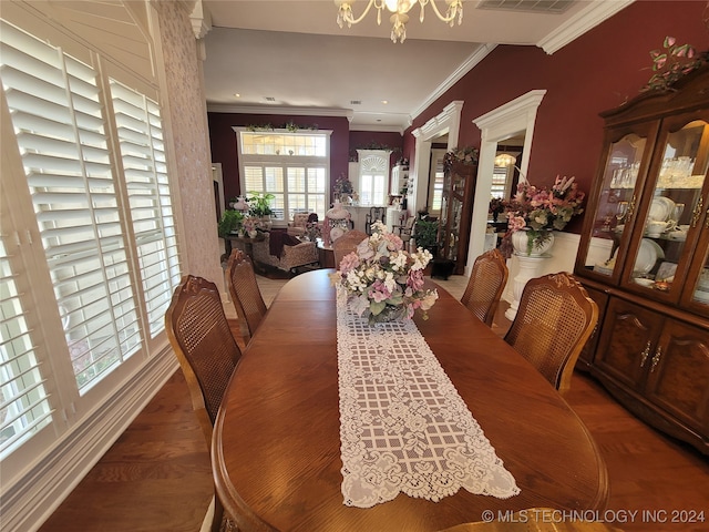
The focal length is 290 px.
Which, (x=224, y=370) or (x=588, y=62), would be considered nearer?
(x=224, y=370)

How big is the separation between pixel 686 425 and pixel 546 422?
142cm

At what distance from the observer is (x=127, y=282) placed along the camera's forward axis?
1.72 meters

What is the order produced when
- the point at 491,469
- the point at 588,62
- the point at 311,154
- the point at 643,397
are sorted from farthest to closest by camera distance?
1. the point at 311,154
2. the point at 588,62
3. the point at 643,397
4. the point at 491,469

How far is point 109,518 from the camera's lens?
1.21m

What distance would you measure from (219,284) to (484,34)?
3.63m

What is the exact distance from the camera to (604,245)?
208cm

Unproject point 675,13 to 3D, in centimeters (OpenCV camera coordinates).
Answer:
(201, -158, 181)

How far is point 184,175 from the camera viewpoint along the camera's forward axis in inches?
97.3

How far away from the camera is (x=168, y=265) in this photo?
217 cm

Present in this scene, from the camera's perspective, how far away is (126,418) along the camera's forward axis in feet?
5.49

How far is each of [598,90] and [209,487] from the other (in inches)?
146

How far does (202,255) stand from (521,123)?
3.67 metres

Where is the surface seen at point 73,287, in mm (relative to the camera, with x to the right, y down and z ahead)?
(-1317, 101, 1355)

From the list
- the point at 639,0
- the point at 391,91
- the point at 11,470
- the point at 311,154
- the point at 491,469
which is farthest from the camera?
the point at 311,154

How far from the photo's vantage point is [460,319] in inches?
57.1

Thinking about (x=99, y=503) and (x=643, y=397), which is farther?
(x=643, y=397)

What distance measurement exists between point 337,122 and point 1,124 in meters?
6.96

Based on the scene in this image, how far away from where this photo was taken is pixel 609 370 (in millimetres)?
1903

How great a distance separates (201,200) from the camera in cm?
282

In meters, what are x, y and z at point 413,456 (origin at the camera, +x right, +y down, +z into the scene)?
(0.14, 0.45, 0.69)

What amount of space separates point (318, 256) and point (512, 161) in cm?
522

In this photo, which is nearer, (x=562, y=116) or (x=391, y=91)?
(x=562, y=116)
